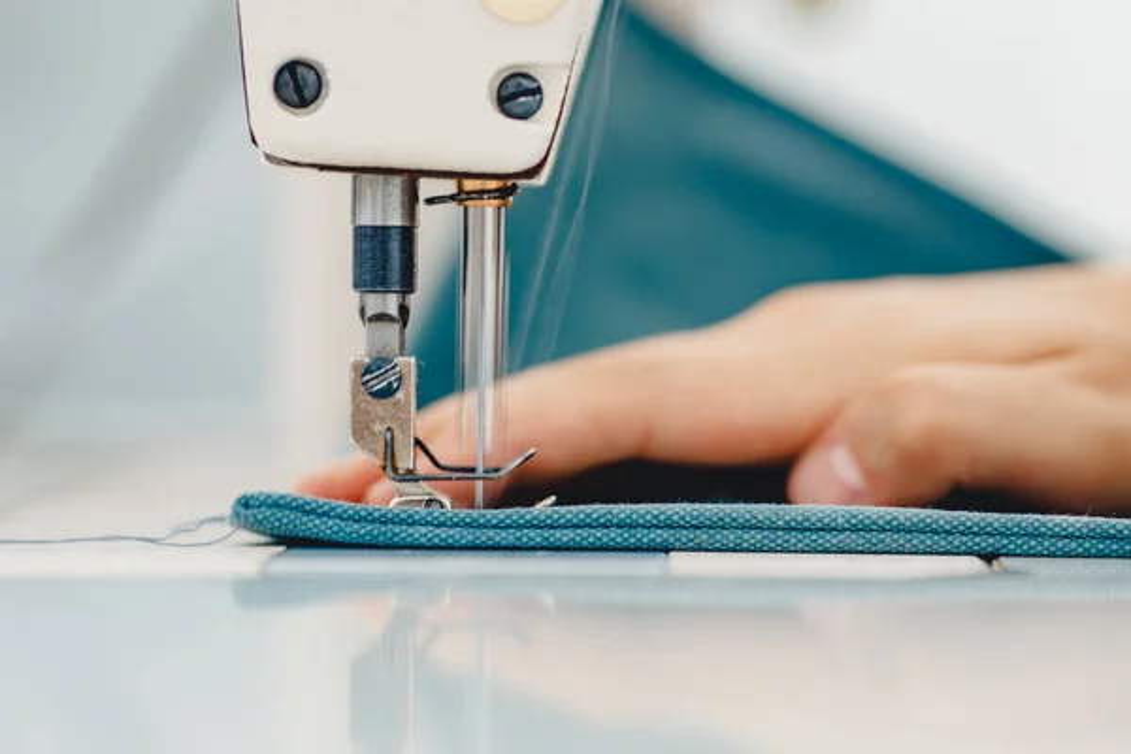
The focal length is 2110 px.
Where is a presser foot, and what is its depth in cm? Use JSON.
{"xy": [400, 438], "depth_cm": 37.6}
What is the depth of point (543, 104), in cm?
36.5
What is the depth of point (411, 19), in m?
0.361
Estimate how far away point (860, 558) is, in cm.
36.9
